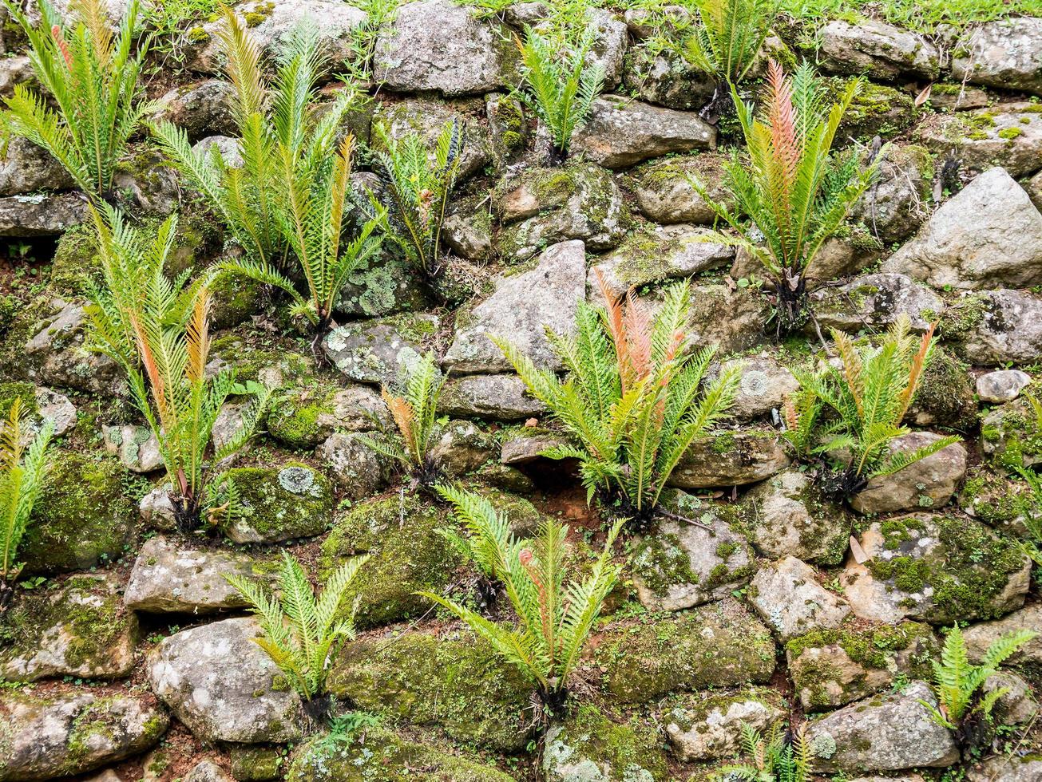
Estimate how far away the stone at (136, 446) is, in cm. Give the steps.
Opposite edges: (105, 448), (159, 448)
Actual span ≈ 29.5 cm
Span in pixels = 159 − 105 = 54 px
Focal length ≈ 720 px
Distance from the camera = focal length × actual span / span in pixels = 720 × 29.5 / 54 = 393.3 cm
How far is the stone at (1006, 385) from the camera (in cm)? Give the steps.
Opposite edges: (976, 388), (1031, 380)
Actual span ≈ 30.7 cm
Span in pixels = √((1031 − 976)² + (388 − 380)²) = 56 px
Distance from the camera = focal length × actual span / span in pixels = 720 × 30.7 / 56 = 394.7 cm
